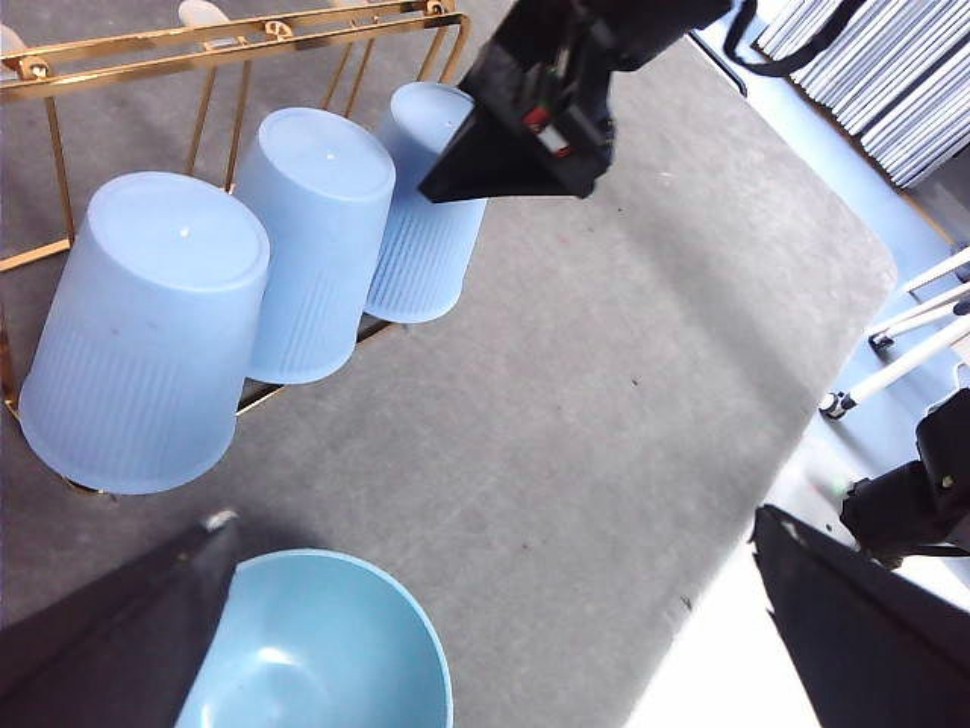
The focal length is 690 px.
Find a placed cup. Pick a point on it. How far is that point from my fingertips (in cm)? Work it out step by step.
Where the fingertips would meet: pixel (501, 529), depth ≈ 12.3 cm
Placed cup: pixel (132, 385), depth ≈ 24.2 cm
Ahead = object depth - fingertip depth = 24.2 - 12.3 = 11.9 cm
Right of the fingertips ≈ -12.8 cm
Down from the fingertips ≈ -2.2 cm
Total distance = √(ahead² + right² + down²) = √(11.9² + (-12.8)² + (-2.2)²) = 17.6 cm
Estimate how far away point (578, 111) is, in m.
0.27
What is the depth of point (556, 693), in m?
0.37
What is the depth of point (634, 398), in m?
0.51
